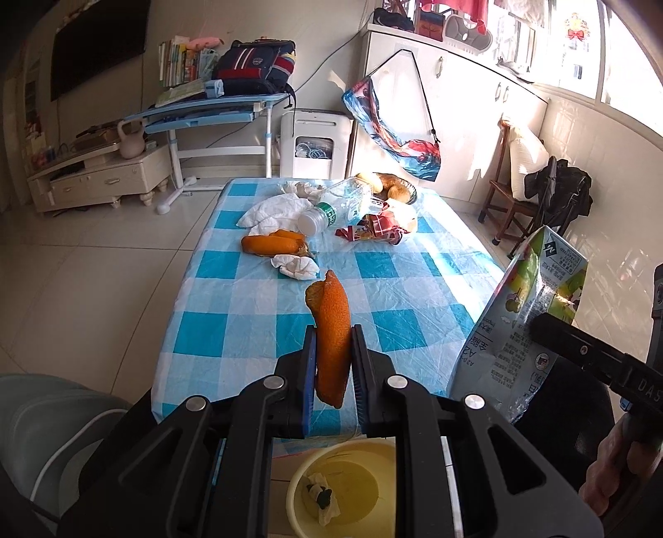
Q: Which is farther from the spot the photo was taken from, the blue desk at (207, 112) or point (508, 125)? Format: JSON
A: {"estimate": "point (508, 125)"}
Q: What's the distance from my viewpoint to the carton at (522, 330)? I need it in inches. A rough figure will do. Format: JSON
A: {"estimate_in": 4}
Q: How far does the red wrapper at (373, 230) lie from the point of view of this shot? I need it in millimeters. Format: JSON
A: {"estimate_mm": 350}
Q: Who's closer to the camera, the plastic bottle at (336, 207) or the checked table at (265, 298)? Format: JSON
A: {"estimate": "checked table"}
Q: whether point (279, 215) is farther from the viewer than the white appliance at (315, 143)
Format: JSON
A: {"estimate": false}
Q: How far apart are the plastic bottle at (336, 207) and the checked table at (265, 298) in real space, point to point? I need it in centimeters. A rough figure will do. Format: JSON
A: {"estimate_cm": 18}
